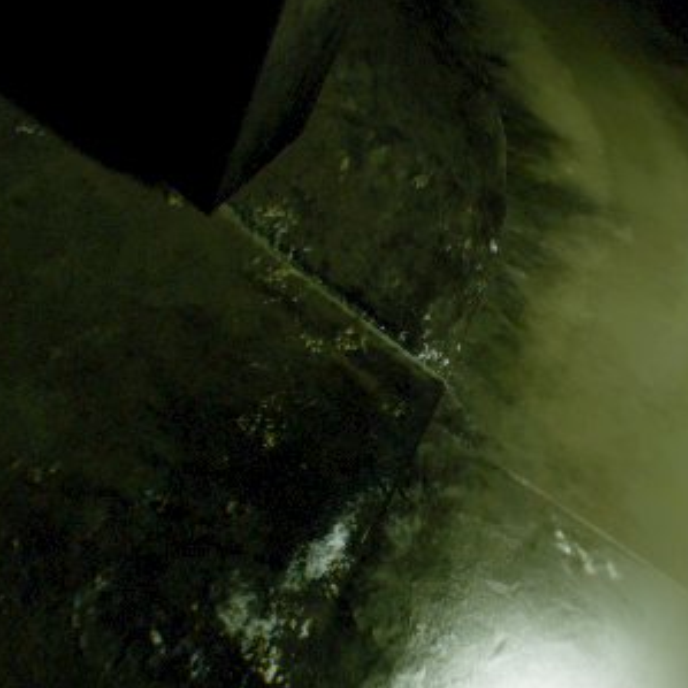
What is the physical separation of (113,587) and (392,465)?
18.6 inches

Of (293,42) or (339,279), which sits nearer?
(293,42)

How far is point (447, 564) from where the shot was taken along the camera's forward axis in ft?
4.37

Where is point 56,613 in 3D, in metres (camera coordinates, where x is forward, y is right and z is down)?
(0.96, -0.34, 0.33)

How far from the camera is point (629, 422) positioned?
174cm

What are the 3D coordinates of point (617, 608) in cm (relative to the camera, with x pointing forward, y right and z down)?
(141, 57, 55)

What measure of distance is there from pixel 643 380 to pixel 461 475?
0.70 m

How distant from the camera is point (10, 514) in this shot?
3.26 feet

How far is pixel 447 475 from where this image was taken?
1.45 m

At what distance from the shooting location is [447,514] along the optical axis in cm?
140

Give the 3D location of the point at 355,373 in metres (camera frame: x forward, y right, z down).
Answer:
(1.34, 0.03, 0.06)

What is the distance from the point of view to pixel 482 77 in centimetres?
212

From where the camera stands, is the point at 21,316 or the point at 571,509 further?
the point at 571,509

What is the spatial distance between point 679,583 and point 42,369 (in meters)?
1.31

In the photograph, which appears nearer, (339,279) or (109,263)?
(109,263)

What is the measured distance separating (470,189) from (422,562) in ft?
3.02

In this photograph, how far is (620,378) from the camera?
71.5 inches

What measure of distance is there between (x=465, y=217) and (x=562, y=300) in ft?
1.27

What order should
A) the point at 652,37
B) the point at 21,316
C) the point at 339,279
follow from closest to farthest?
the point at 21,316
the point at 339,279
the point at 652,37

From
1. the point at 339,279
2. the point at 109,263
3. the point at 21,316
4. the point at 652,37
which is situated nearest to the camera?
the point at 21,316

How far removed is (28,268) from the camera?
1.16m

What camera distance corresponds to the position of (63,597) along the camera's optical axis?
0.97 meters

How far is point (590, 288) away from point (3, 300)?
4.69ft
